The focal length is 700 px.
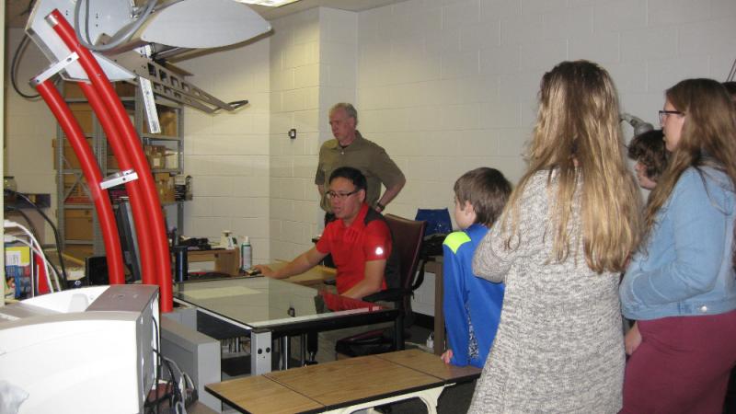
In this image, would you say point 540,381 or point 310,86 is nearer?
point 540,381

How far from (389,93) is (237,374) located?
3733 millimetres

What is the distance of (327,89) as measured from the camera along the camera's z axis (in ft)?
20.0

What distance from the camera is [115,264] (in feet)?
7.18

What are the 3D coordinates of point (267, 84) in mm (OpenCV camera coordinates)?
(-965, -1177, 6734)

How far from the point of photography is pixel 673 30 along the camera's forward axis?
400cm

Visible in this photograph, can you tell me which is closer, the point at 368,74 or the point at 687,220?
the point at 687,220

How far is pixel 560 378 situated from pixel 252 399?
2.55 feet

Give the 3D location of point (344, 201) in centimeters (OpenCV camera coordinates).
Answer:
(-12, -3, 354)

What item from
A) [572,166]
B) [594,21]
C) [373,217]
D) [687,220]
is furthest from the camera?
[594,21]

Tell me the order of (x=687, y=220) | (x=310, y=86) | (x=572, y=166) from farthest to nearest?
(x=310, y=86) > (x=687, y=220) > (x=572, y=166)

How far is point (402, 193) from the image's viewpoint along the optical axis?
227 inches

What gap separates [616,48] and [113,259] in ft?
10.9

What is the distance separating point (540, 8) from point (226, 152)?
339cm

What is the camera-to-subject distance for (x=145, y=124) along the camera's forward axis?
620 cm

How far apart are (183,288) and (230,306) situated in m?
0.52

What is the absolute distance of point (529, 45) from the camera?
4.75 metres

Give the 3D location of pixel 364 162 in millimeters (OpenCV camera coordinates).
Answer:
(-24, -339, 5348)

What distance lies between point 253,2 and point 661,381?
192 inches

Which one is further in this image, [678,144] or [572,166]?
[678,144]

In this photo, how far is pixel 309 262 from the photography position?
12.5ft

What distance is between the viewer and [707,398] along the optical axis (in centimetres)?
190

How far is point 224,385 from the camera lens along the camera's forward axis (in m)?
1.89
